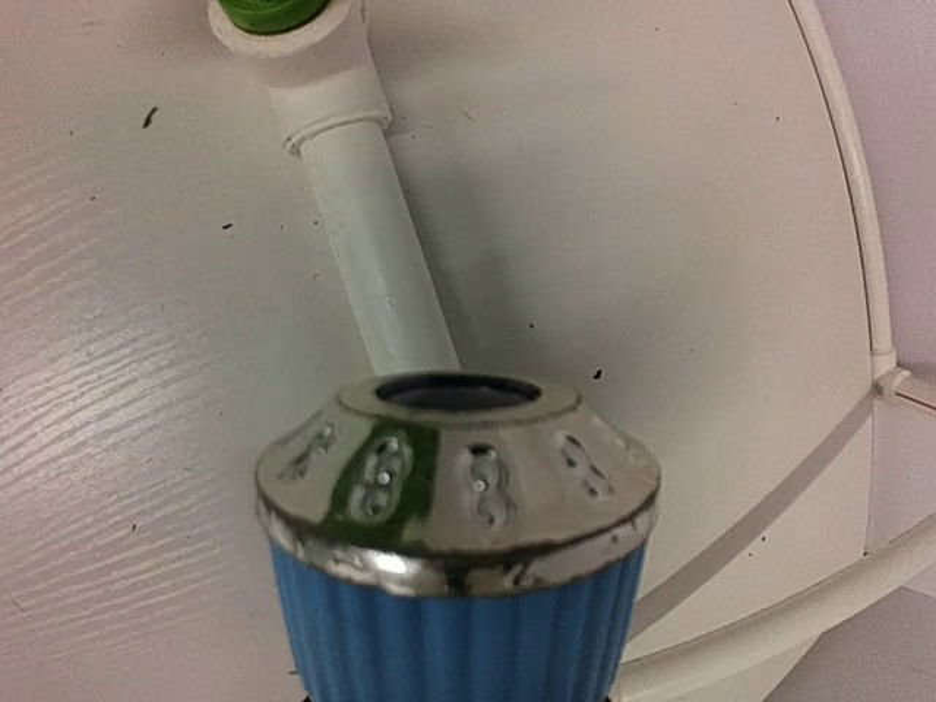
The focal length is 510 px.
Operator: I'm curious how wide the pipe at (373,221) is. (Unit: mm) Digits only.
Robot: 25
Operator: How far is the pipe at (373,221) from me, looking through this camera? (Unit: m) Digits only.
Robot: 0.139
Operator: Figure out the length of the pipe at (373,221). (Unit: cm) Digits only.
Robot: 7.4
